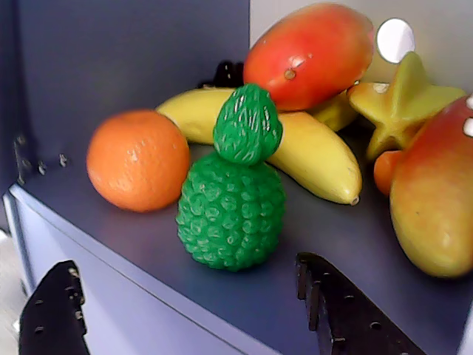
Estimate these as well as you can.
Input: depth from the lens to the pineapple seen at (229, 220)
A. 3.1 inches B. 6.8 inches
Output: B
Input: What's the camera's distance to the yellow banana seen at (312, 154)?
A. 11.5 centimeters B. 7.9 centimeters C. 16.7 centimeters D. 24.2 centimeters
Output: D
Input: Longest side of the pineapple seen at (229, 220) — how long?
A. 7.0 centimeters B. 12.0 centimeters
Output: A
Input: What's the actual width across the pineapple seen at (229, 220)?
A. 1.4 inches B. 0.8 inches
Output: A
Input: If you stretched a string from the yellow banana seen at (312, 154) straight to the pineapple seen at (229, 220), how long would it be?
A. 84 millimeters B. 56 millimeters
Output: A
